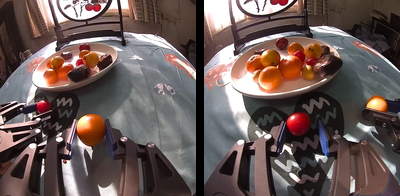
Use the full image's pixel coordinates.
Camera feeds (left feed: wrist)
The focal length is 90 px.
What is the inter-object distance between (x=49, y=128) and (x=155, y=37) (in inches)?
27.02

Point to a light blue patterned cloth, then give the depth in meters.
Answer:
[153, 105], 0.144 meters

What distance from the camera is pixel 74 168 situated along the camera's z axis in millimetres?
101

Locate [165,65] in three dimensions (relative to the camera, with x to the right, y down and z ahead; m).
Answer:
(0.202, -0.097, 0.209)

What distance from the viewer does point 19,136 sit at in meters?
0.075

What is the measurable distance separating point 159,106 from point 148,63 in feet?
0.466

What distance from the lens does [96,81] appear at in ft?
0.690

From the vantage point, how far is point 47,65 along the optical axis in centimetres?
23.8

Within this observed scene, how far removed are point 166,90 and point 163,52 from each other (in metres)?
0.231

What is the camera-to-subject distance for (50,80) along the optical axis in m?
0.202

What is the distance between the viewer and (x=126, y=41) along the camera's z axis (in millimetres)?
376

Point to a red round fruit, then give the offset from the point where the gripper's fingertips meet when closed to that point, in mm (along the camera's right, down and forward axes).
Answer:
(43, 106), offset (-96, -20, 27)

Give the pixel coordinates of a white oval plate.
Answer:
(106, 68)

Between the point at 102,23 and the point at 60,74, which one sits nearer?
the point at 60,74

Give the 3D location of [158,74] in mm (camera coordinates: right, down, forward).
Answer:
(148, -58, 186)

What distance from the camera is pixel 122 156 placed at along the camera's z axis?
6.5 cm

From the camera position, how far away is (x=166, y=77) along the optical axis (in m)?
0.173

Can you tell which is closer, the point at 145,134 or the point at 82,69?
the point at 145,134

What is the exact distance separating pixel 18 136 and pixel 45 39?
1423 millimetres

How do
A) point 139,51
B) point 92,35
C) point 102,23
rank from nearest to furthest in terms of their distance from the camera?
point 139,51
point 102,23
point 92,35
